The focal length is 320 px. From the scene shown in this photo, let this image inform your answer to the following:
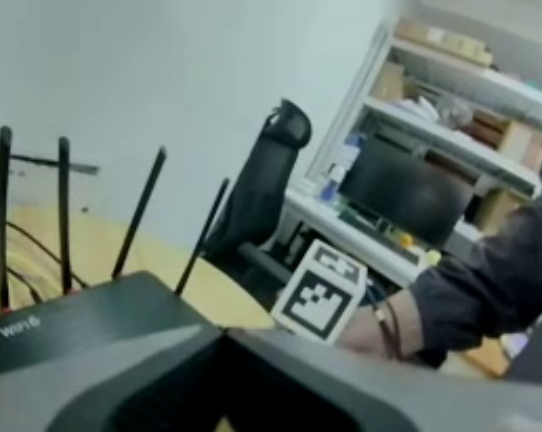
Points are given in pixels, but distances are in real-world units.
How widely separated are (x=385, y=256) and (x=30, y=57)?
140.0 cm

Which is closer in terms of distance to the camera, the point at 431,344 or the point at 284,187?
the point at 431,344

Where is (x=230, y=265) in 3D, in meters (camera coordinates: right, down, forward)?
(-0.135, 0.167, 1.056)

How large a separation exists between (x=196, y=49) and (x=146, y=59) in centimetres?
11.7

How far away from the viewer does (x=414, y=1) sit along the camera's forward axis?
183.0 centimetres

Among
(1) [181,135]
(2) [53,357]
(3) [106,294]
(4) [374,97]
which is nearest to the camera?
(2) [53,357]

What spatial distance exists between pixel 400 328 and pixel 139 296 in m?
0.295

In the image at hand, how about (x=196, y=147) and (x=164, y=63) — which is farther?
(x=196, y=147)

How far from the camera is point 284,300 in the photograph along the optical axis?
0.984 feet

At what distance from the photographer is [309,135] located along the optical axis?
1.268 meters

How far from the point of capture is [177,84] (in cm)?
58.4

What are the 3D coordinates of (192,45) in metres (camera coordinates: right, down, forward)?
(-0.149, -0.338, 0.556)

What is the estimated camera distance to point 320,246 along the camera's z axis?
34.6cm

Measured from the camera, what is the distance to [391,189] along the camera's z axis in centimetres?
163.5

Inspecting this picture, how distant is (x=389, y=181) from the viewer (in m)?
1.633

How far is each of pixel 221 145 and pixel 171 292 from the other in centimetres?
48.0

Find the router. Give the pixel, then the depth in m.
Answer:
(70, 324), 0.272 m

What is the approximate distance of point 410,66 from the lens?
5.659 feet
